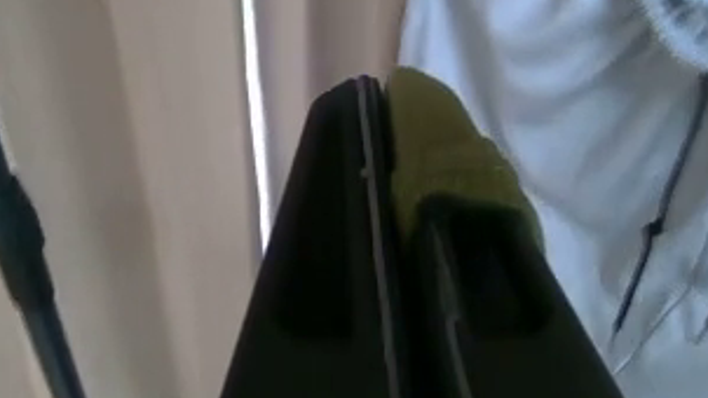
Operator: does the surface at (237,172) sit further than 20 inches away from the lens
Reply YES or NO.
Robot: YES
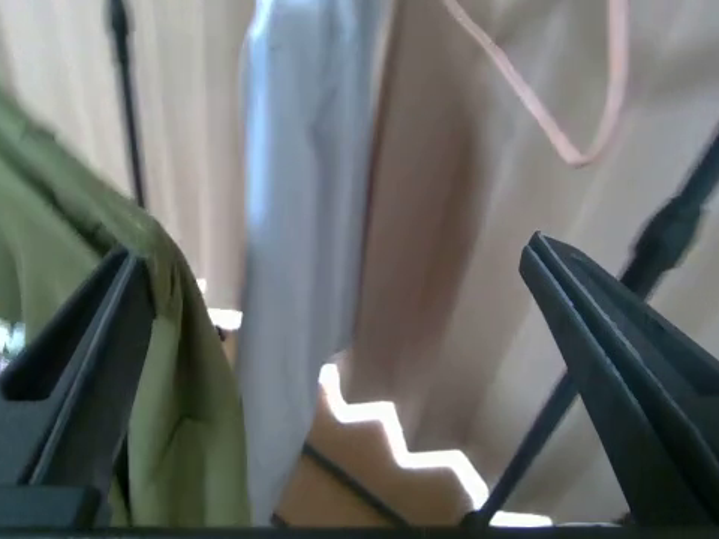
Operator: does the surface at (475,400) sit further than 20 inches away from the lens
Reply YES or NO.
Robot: YES
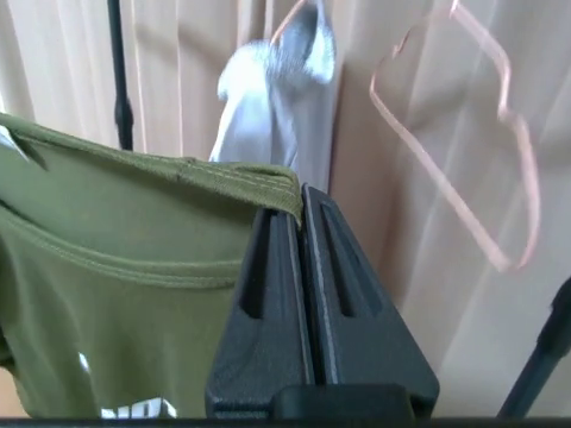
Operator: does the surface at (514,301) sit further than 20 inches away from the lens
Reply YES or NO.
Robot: YES
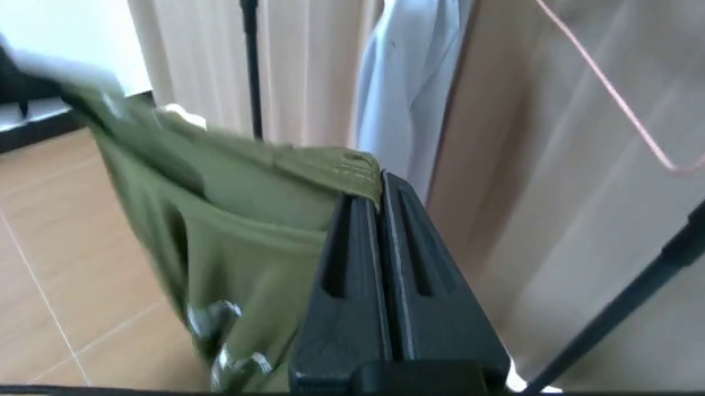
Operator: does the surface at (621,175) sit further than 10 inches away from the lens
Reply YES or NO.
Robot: YES
